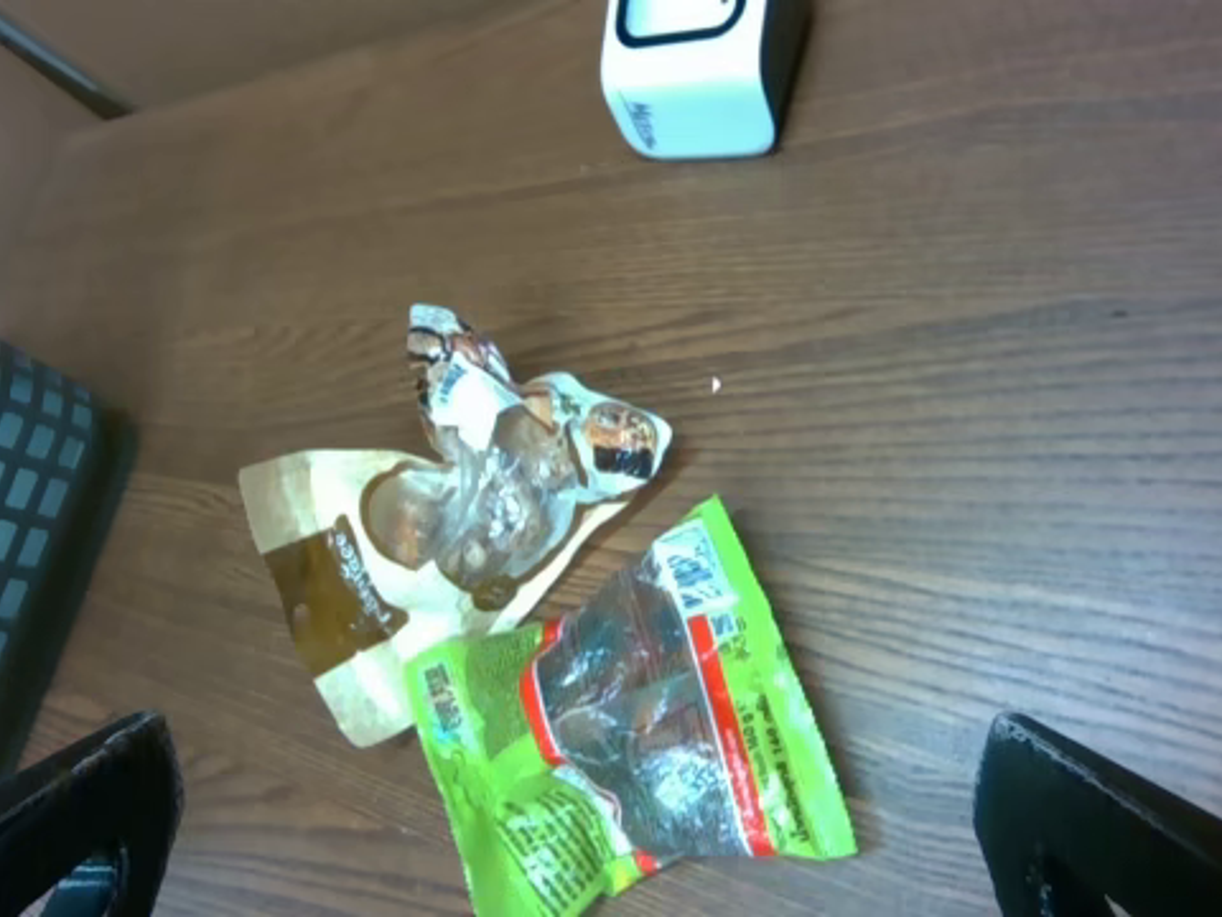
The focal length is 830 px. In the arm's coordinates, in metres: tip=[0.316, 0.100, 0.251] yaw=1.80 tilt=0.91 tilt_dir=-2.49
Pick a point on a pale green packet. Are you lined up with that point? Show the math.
Pale green packet: at (622, 742)
Going straight down, the gripper lands at: (902, 777)
Offset right in the image ≈ -0.097 m
Offset up in the image ≈ 0.012 m
Image right, in the arm's axes = (cos(yaw), sin(yaw)) = (cos(1.80), sin(1.80)) = (-0.227, 0.974)
Image up, in the arm's axes = (-sin(yaw), cos(yaw)) = (-0.974, -0.227)
Move = offset right × image right + offset up × image up = -0.097 × (-0.227, 0.974) + 0.012 × (-0.974, -0.227) = (0.010, -0.097) m
New position = tip + move = (0.316, 0.100) + (0.010, -0.097) = (0.326, 0.003) m
Length of the move = √(0.010² + (-0.097)²) = 0.098 m
Lined up (within 0.02 m)? 0.098 ≥ 0.02, so no
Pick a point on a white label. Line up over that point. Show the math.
White label: at (686, 551)
Going straight down, the gripper lands at: (902, 777)
Offset right in the image ≈ -0.072 m
Offset up in the image ≈ 0.090 m
Image right, in the arm's axes = (cos(yaw), sin(yaw)) = (cos(1.80), sin(1.80)) = (-0.227, 0.974)
Image up, in the arm's axes = (-sin(yaw), cos(yaw)) = (-0.974, -0.227)
Move = offset right × image right + offset up × image up = -0.072 × (-0.227, 0.974) + 0.090 × (-0.974, -0.227) = (-0.071, -0.091) m
New position = tip + move = (0.316, 0.100) + (-0.071, -0.091) = (0.245, 0.009) m
Length of the move = √((-0.071)² + (-0.091)²) = 0.115 m
Lined up before moving (within 0.02 m)? 0.115 ≥ 0.02, so no
